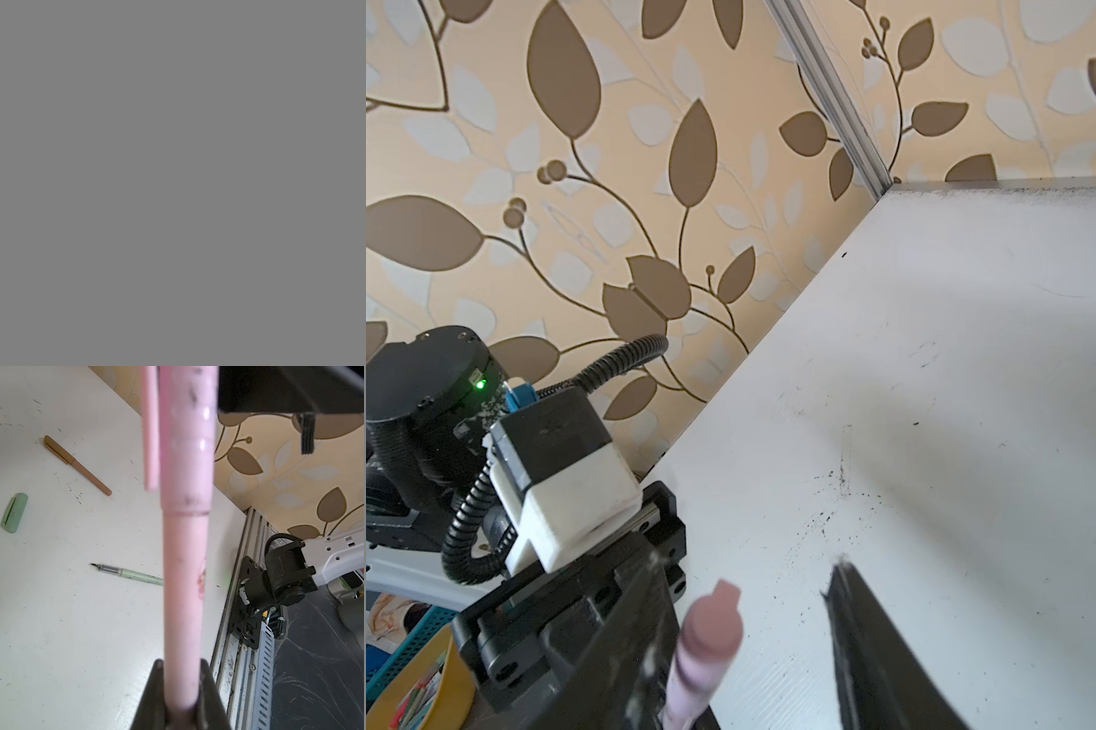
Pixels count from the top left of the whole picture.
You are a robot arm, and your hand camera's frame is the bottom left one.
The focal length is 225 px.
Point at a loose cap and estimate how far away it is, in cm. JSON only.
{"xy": [14, 513], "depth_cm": 29.8}
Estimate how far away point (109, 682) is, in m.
0.27
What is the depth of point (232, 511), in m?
0.63
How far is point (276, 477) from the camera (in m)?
0.64
